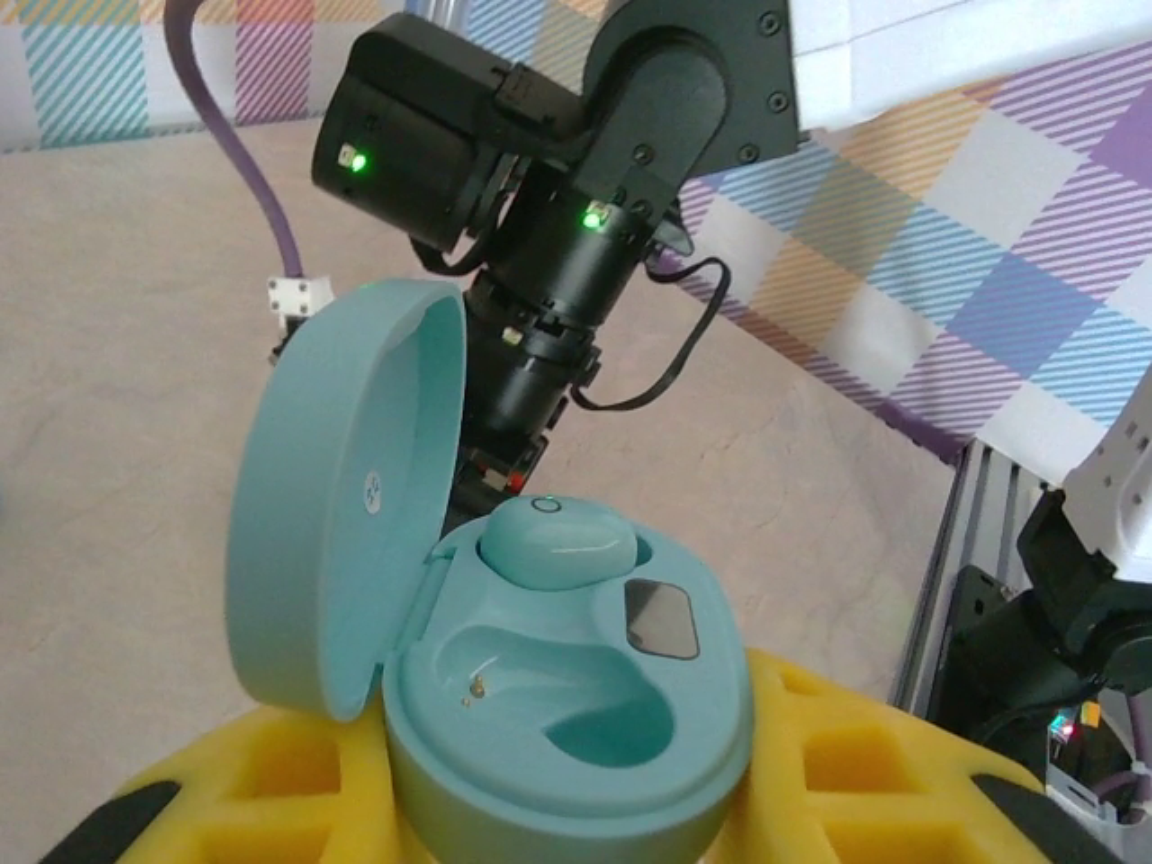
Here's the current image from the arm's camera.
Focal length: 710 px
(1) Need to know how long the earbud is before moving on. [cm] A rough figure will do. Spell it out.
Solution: Two centimetres.
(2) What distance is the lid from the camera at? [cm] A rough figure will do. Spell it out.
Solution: Six centimetres.
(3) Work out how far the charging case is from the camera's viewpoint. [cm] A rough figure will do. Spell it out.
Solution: Eight centimetres.
